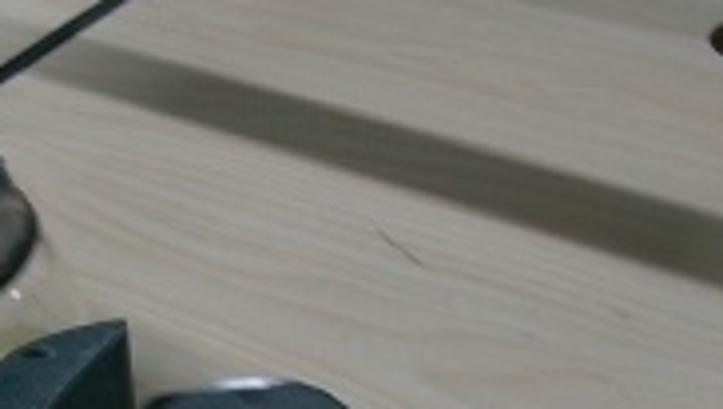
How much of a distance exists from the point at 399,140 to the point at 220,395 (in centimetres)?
25.7

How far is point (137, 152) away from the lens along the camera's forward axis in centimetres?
42.1

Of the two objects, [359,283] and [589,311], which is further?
[359,283]

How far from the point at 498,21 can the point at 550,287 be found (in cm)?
21.1

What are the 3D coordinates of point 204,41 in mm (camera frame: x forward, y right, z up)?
(499, -86, 89)

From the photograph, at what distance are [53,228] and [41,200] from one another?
0.88 inches

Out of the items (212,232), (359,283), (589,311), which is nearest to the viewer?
(589,311)

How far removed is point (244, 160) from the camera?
40.7 cm

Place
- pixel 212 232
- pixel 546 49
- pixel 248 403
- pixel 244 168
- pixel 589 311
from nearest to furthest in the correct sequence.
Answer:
pixel 248 403 < pixel 589 311 < pixel 212 232 < pixel 244 168 < pixel 546 49

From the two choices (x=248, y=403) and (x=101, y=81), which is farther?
(x=101, y=81)

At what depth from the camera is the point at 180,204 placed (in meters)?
0.39

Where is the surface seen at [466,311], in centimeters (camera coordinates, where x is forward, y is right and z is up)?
(32.1, 4.0, -4.0)

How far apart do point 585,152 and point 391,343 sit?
14.0cm

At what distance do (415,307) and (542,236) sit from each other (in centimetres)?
6.4

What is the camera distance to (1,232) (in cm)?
22.0

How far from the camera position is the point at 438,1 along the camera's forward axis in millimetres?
512

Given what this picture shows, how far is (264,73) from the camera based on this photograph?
1.529 feet

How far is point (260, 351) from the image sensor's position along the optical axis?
315 millimetres

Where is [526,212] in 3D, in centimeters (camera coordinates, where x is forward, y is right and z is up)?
(36.2, 7.0, -0.4)

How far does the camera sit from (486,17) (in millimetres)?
494

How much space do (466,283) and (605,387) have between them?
0.07m

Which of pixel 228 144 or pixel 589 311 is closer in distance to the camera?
pixel 589 311

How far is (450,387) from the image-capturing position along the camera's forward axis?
29.5cm
